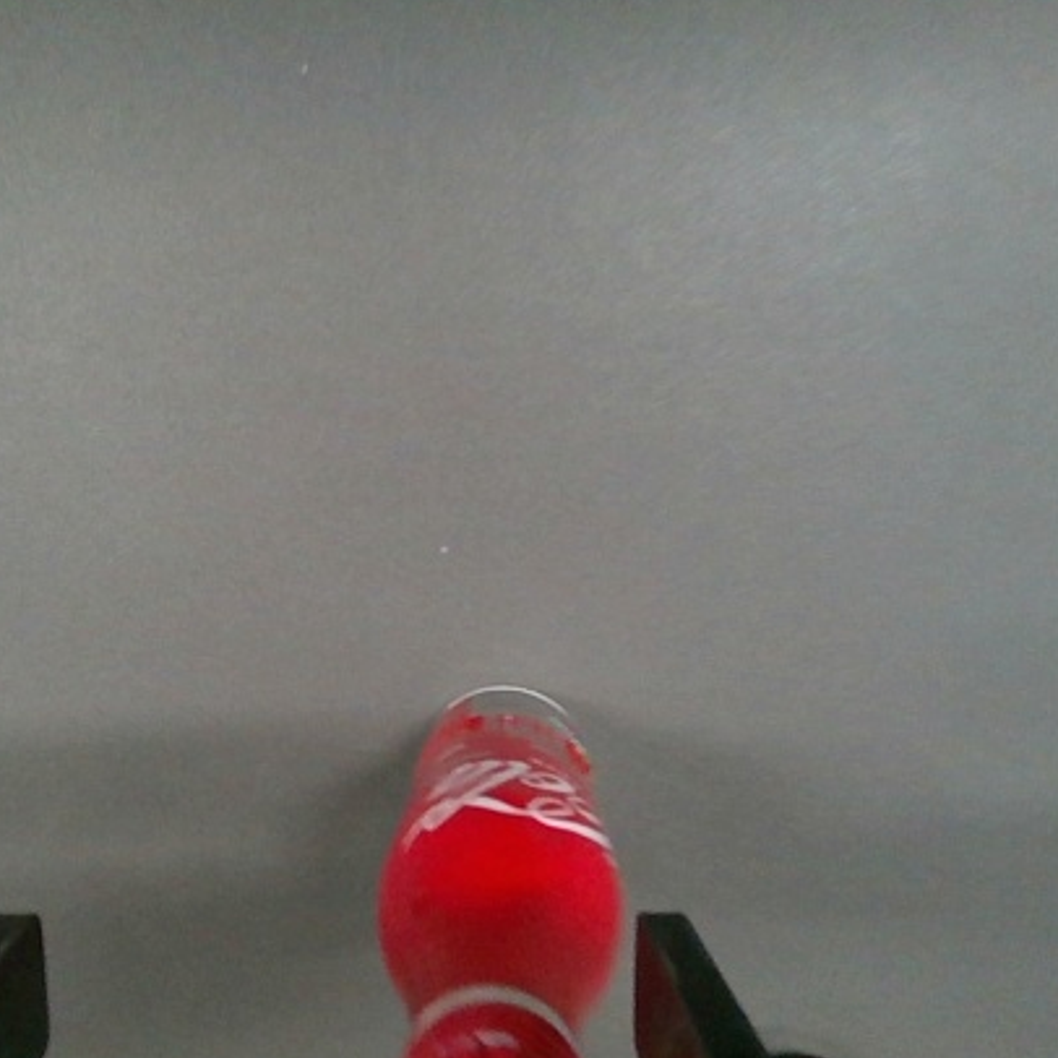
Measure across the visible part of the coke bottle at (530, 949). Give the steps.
Actual span ~ 4.3 cm
Opposite edges: (384, 949), (616, 949)
Apparent span = 616 - 384 = 232 px
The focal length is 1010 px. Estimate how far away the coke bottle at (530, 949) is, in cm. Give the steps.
Distance from the camera = focal length * actual span / apparent span = 1010 * 4.3 / 232 = 18.7 cm
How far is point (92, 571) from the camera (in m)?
0.315
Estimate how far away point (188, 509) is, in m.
0.310
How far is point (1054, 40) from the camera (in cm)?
27.6
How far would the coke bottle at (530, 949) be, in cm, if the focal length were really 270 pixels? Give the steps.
Distance from the camera = focal length * actual span / apparent span = 270 * 4.3 / 232 = 5.0 cm
